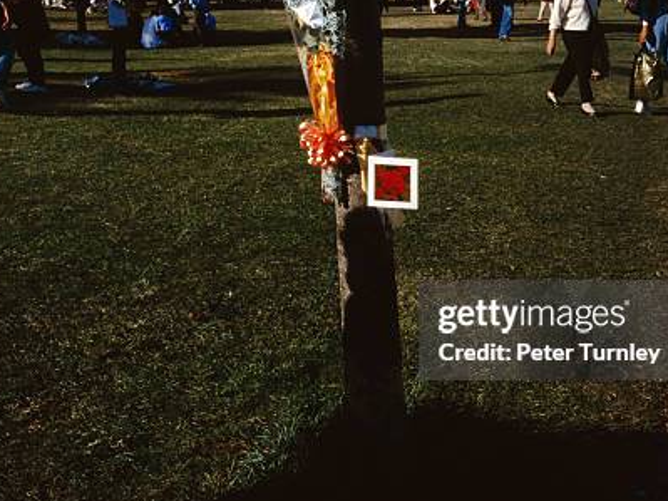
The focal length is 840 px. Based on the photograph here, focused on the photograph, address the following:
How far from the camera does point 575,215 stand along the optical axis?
629 cm

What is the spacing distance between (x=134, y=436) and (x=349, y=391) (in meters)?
0.97

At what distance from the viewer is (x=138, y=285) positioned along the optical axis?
4.99 m

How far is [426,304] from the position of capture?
189 inches

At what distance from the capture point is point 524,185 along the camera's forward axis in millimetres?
7147

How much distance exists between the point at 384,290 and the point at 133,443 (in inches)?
50.0

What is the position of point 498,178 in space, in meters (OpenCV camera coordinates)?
(1.44, -0.63, 7.35)

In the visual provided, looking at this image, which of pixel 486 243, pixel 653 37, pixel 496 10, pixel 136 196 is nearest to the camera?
pixel 486 243

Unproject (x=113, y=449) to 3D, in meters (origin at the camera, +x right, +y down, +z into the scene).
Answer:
(-0.89, 0.80, 3.39)

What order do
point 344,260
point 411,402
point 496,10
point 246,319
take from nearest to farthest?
point 344,260
point 411,402
point 246,319
point 496,10

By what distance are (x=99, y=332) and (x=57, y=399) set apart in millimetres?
661

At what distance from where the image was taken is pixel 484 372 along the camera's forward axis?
4.08 m

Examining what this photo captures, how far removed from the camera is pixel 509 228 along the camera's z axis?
19.6 ft

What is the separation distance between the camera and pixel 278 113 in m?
10.5

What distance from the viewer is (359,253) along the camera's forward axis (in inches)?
116

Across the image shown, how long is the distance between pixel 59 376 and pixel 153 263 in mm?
1464

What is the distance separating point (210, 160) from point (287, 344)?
4.04 meters

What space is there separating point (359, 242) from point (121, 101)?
29.2 ft

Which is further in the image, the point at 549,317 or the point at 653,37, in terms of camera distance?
the point at 653,37

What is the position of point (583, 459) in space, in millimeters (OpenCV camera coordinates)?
(984, 825, 3356)

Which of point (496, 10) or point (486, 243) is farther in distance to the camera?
point (496, 10)

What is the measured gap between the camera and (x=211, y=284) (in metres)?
5.01

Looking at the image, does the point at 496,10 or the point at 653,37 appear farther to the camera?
the point at 496,10
